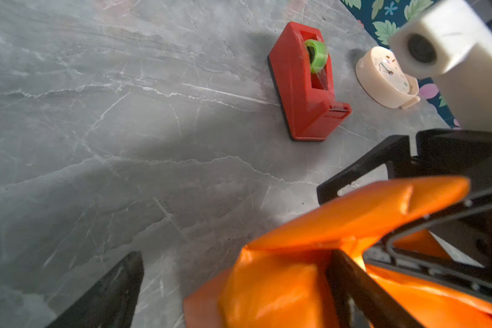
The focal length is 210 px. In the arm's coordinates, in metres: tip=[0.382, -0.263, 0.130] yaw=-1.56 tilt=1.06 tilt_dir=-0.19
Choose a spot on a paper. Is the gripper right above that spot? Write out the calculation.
Paper: at (274, 289)
Spot straight below the gripper: (236, 264)
Offset right in the picture: about 0.012 m
Offset up in the picture: about -0.008 m
Picture right, in the arm's axes = (cos(yaw), sin(yaw)) = (cos(-1.56), sin(-1.56)) = (0.011, -1.000)
Picture up, in the arm's axes = (-sin(yaw), cos(yaw)) = (1.000, 0.011)
Move = offset right * picture right + offset up * picture up = 0.012 * (0.011, -1.000) + (-0.008) * (1.000, 0.011) = (-0.008, -0.012) m
New position = tip + move = (0.382, -0.263) + (-0.008, -0.012) = (0.374, -0.275) m
Distance to move = sqrt((-0.008)^2 + (-0.012)^2) = 0.014 m
Lined up (within 0.02 m)? 0.014 < 0.02, so yes
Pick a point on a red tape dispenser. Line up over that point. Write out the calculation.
Red tape dispenser: at (304, 89)
Spot straight below the gripper: (236, 264)
Offset right in the picture: about 0.115 m
Offset up in the picture: about 0.195 m
Picture right, in the arm's axes = (cos(yaw), sin(yaw)) = (cos(-1.56), sin(-1.56)) = (0.011, -1.000)
Picture up, in the arm's axes = (-sin(yaw), cos(yaw)) = (1.000, 0.011)
Move = offset right * picture right + offset up * picture up = 0.115 * (0.011, -1.000) + 0.195 * (1.000, 0.011) = (0.196, -0.113) m
New position = tip + move = (0.382, -0.263) + (0.196, -0.113) = (0.578, -0.376) m
Distance to move = sqrt(0.196^2 + (-0.113)^2) = 0.226 m
Lined up already (within 0.02 m)? 0.226 >= 0.02, so no
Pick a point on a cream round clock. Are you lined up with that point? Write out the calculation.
Cream round clock: at (382, 79)
Spot straight below the gripper: (236, 264)
Offset right in the picture: about 0.321 m
Offset up in the picture: about 0.299 m
Picture right, in the arm's axes = (cos(yaw), sin(yaw)) = (cos(-1.56), sin(-1.56)) = (0.011, -1.000)
Picture up, in the arm's axes = (-sin(yaw), cos(yaw)) = (1.000, 0.011)
Move = offset right * picture right + offset up * picture up = 0.321 * (0.011, -1.000) + 0.299 * (1.000, 0.011) = (0.303, -0.318) m
New position = tip + move = (0.382, -0.263) + (0.303, -0.318) = (0.685, -0.581) m
Distance to move = sqrt(0.303^2 + (-0.318)^2) = 0.439 m
Lined up (within 0.02 m)? 0.439 >= 0.02, so no
